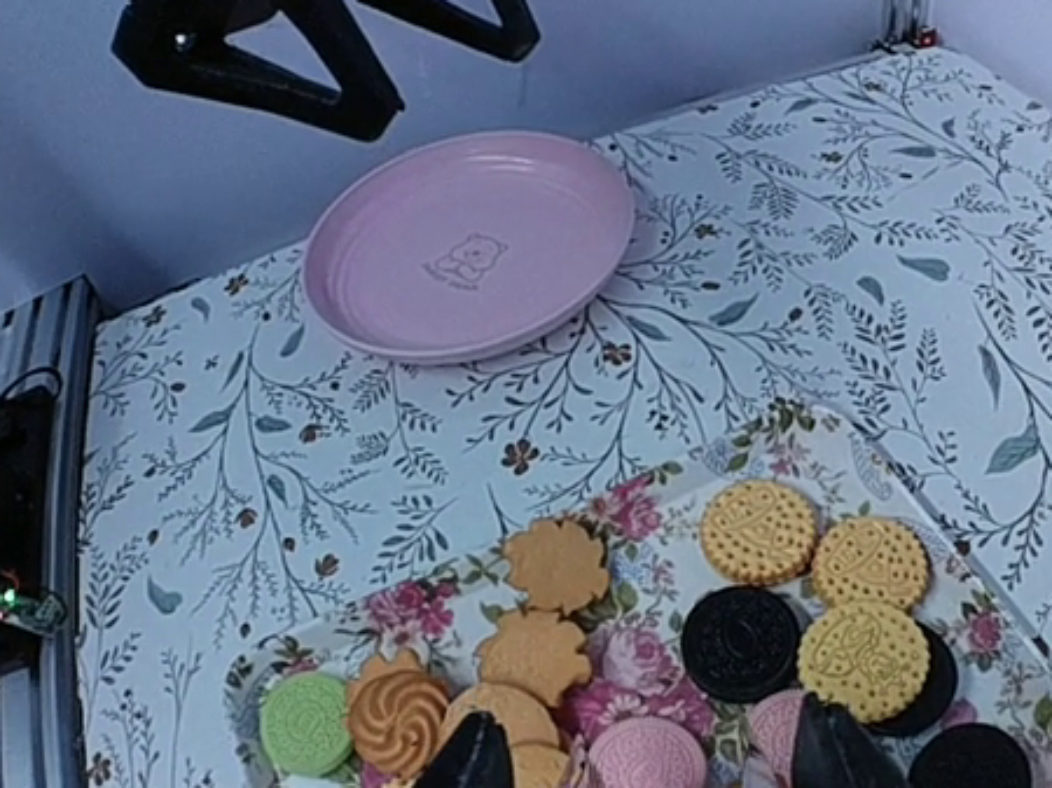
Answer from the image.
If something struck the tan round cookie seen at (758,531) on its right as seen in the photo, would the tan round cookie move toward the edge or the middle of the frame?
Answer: the middle
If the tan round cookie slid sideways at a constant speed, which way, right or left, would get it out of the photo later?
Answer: left
